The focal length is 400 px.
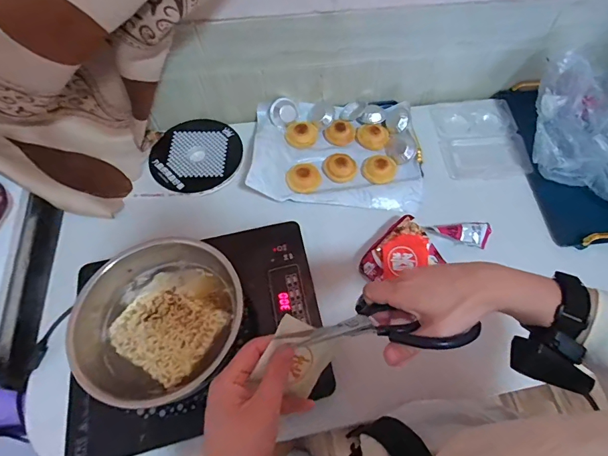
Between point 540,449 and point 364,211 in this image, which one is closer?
point 540,449

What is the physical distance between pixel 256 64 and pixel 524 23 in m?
0.528

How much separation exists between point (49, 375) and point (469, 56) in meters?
0.930

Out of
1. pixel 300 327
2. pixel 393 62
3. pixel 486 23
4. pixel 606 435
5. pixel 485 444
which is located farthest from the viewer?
pixel 393 62

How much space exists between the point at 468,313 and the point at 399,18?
0.591 metres

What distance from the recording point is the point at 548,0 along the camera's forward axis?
648mm

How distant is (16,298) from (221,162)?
385 mm

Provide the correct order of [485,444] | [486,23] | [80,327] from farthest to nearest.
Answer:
[486,23]
[80,327]
[485,444]

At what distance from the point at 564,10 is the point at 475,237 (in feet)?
1.562

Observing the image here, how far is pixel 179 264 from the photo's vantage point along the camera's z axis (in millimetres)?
635

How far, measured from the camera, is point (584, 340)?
13.06 inches

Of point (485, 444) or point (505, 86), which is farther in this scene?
point (505, 86)

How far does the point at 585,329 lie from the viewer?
330mm

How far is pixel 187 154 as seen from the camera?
81.8 centimetres

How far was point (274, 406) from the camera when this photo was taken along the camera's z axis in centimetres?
33.7

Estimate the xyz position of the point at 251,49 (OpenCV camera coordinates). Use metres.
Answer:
(-0.093, -0.328, 0.710)

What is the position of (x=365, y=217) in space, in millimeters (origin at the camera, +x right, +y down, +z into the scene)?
(123, -22, 759)

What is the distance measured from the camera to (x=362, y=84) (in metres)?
0.825

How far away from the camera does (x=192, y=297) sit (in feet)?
2.009

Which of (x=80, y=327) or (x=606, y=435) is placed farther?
(x=80, y=327)

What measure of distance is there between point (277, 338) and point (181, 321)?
28.7 cm

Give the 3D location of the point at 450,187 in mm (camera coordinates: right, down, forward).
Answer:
(310, -86, 798)

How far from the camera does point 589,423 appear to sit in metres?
0.242
